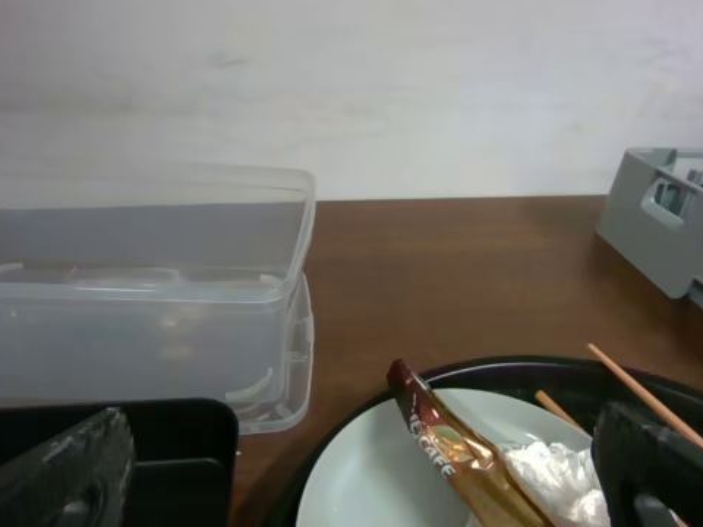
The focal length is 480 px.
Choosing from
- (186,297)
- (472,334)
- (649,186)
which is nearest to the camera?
(186,297)

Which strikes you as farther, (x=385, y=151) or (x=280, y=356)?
(x=385, y=151)

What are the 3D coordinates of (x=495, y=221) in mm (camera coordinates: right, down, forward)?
(184, -53, 601)

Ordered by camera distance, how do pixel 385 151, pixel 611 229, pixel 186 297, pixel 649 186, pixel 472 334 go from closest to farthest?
pixel 186 297 → pixel 472 334 → pixel 649 186 → pixel 611 229 → pixel 385 151

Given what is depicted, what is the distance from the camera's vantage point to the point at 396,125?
23.78 inches

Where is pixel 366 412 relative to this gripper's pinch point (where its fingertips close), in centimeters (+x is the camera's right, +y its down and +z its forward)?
(0.7, 5.6, 19.3)

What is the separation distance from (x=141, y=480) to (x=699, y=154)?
0.654 meters

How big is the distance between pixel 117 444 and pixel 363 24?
55.0 cm

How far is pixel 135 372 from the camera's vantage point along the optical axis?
28.5cm

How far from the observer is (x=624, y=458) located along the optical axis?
0.272 feet

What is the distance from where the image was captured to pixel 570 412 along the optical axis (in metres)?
0.322

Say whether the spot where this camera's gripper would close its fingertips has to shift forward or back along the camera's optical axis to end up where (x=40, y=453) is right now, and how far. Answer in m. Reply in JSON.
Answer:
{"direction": "back", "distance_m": 0.021}

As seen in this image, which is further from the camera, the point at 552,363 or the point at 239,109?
the point at 239,109

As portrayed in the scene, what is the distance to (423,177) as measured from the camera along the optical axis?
2.116 feet

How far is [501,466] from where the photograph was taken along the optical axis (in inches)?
9.58

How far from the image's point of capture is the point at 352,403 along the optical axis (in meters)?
0.335

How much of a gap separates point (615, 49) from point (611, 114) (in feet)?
0.278

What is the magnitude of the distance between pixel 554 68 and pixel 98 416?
65.1cm

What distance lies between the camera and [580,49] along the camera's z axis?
23.06 inches

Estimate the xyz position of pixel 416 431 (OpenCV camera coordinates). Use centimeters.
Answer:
(3.5, 9.1, 25.6)

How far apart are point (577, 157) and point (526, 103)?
11.8cm

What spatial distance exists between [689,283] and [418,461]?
0.331 metres

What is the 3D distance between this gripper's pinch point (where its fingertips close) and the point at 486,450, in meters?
0.181

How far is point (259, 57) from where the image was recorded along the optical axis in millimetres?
546

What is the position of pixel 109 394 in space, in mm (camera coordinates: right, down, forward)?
(-149, 81, 296)

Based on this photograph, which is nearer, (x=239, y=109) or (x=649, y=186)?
(x=649, y=186)

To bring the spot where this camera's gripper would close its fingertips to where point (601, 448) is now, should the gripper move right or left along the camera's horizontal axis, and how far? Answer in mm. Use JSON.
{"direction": "right", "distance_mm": 47}
